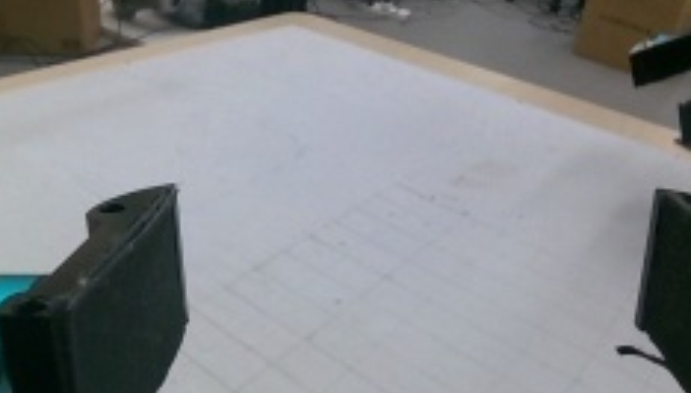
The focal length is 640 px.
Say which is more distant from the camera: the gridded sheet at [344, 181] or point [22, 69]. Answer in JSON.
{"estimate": "point [22, 69]"}

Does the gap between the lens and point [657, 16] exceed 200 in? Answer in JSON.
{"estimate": false}

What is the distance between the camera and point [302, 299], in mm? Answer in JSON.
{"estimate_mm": 289}

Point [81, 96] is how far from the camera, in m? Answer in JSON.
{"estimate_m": 0.45}

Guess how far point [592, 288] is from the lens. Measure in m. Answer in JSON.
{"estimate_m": 0.32}

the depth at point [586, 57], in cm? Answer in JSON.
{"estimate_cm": 281}

